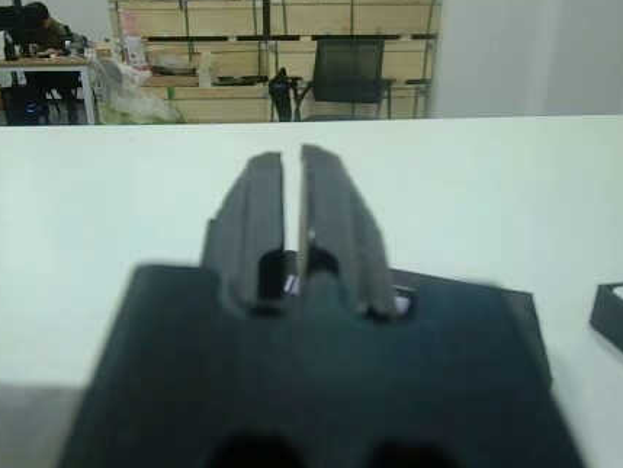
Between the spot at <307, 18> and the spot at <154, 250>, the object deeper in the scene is the spot at <307, 18>.
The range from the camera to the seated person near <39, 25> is 8.7 feet.
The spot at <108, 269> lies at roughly 0.8 feet from the camera.
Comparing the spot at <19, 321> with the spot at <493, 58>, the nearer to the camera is the spot at <19, 321>.
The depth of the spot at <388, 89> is 9.6 feet.
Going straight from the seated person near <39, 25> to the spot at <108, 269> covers 10.6 feet.
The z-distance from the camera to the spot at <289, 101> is 8.9 feet.
